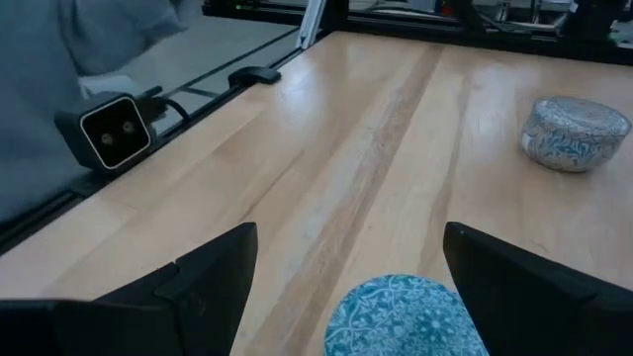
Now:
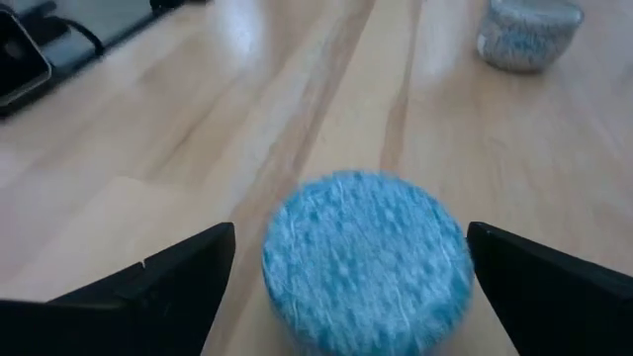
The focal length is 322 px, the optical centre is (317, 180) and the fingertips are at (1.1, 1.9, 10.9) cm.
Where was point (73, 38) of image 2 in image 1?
[169, 113]
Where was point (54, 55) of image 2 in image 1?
[154, 129]
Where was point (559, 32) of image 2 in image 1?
[604, 140]
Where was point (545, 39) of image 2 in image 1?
[590, 145]
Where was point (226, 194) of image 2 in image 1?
[281, 269]
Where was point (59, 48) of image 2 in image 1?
[158, 123]
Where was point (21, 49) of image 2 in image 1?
[133, 127]
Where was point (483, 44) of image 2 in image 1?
[527, 142]
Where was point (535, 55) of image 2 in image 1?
[580, 159]
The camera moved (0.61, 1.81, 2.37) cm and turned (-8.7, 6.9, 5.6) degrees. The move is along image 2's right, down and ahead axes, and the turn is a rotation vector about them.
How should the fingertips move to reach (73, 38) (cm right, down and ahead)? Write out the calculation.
In image 1: (169, 113)
Lens distortion: small
With the camera's turn undone = (169, 113) rotated by (8.7, -6.9, -5.6) degrees = (102, 72)
Parallax in y = 72 − 38 = 34 px
Pixels from centre = 72 − 180 = -108 px
Depth = (focal length × move down − pixels from centre × move ahead) / parallax = (322 × 1.81 − (-108) × 2.37) / 34 = (582.82 − (-255.96)) / 34 = 838.78 / 34 = 24.7 cm
Right of the camera ≈ -19.0 cm
Down from the camera ≈ -11.1 cm
Offset = (right, down, depth) − fingertips = (-19.0, -11.1, 24.7) − (1.1, 1.9, 10.9) = (-20.1, -13.0, 13.8) cm
If I closed now, would that point be between the fingertips? no
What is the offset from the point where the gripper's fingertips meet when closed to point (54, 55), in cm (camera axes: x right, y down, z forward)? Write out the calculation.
In image 1: (154, 129)
Lens distortion: small
With the camera's turn undone = (154, 129) rotated by (8.7, -6.9, -5.6) degrees = (88, 92)
Parallax in y = 92 − 55 = 37 px
Pixels from centre = 92 − 180 = -88 px
Depth = (focal length × move down − pixels from centre × move ahead) / parallax = (322 × 1.81 − (-88) × 2.37) / 37 = (582.82 − (-208.56)) / 37 = 791.38 / 37 = 21.4 cm
Right of the camera ≈ -17.7 cm
Down from the camera ≈ -8.4 cm
Offset = (right, down, depth) − fingertips = (-17.7, -8.4, 21.4) − (1.1, 1.9, 10.9) = (-18.8, -10.3, 10.5) cm
If I closed now, would that point be between the fingertips? no
